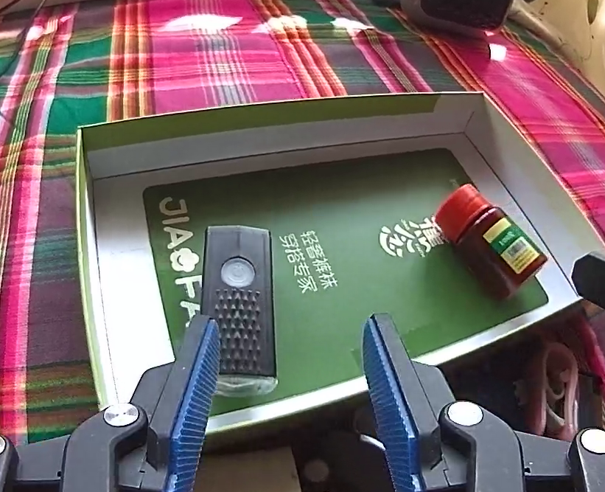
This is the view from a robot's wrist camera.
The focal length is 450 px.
(1) Checking: how far is pixel (5,23) from my camera right now?
Solution: 12.0 in
(2) Is pixel (69,443) nearer than 2 in to the camera or not?
Solution: No
(3) How far is pixel (136,134) from pixel (377,250)?
Solution: 5.1 in
(4) quick check: pixel (478,112) or pixel (136,134) closer to cam?
Solution: Pixel (136,134)
(5) How much is the distance from pixel (478,112) to pixel (319,46)?
Solution: 5.6 in
(6) Which one is less deep in the scene, pixel (377,250) or pixel (319,46)?
Solution: Pixel (377,250)
(7) Find the real distance, not the image one, between pixel (153,306) and pixel (69,443).
Solution: 4.6 in
(8) Tell me the distance from the viewpoint to pixel (153,306).
Solution: 7.1 in
